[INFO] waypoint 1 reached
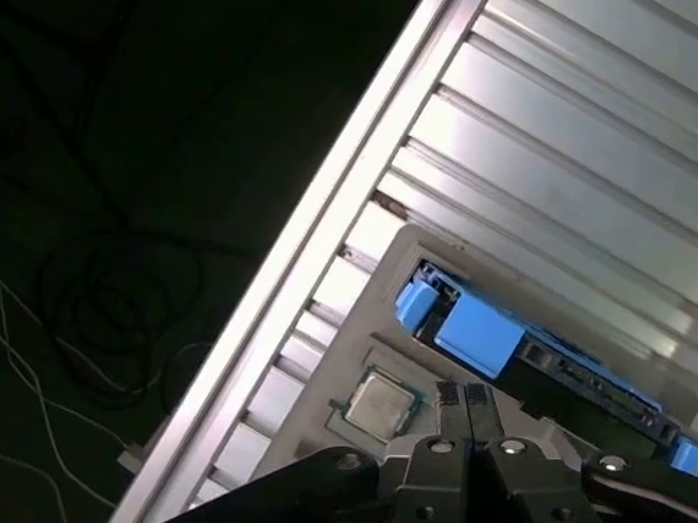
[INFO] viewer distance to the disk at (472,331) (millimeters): 201
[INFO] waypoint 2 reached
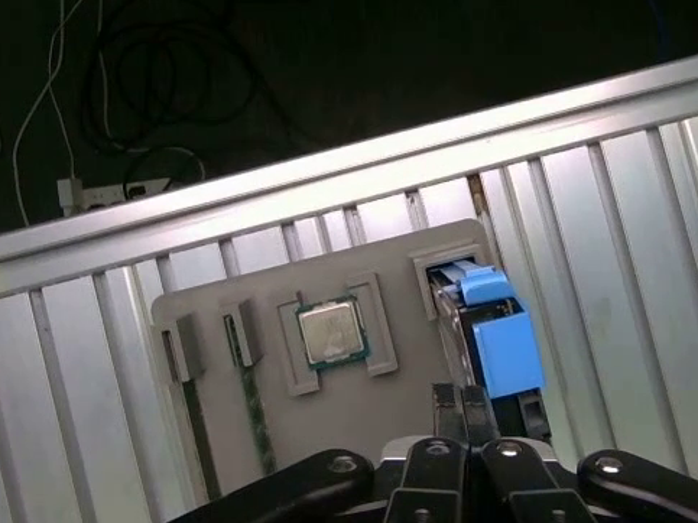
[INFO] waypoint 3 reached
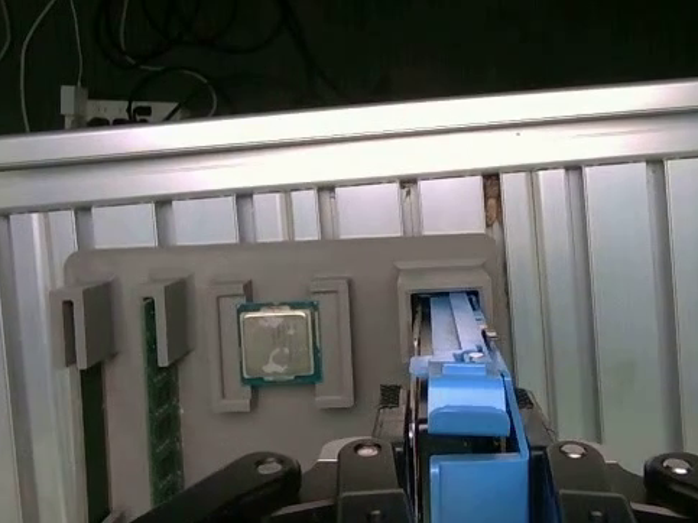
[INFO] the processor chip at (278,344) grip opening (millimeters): 36
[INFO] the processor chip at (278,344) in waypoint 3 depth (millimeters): 257
